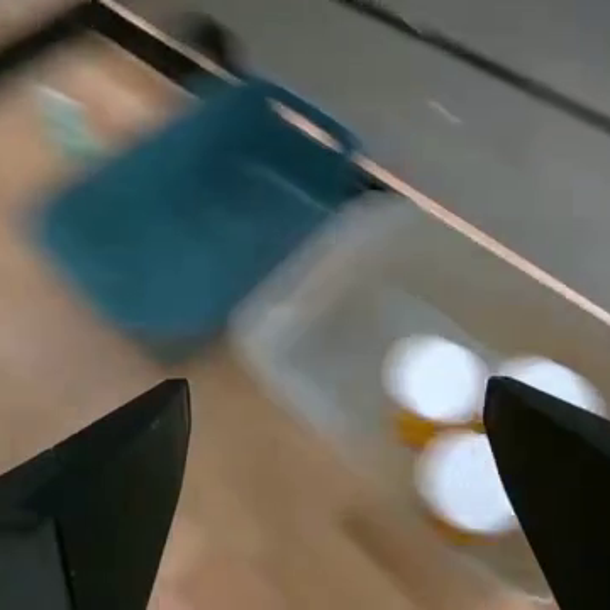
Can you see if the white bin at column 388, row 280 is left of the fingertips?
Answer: No
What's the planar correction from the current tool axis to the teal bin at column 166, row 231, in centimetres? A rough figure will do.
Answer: 11 centimetres left; 4 centimetres down
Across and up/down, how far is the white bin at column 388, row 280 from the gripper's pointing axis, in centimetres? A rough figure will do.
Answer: 6 centimetres right; 6 centimetres down
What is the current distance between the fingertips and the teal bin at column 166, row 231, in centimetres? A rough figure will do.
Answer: 34 centimetres
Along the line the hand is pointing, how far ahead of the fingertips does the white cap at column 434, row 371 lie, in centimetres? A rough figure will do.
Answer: 16 centimetres
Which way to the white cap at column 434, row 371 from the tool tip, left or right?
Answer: Right
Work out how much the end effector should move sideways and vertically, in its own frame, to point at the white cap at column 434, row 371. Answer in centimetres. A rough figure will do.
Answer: 6 centimetres right; 8 centimetres down
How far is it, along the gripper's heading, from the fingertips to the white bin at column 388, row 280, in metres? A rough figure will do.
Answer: 0.27 metres
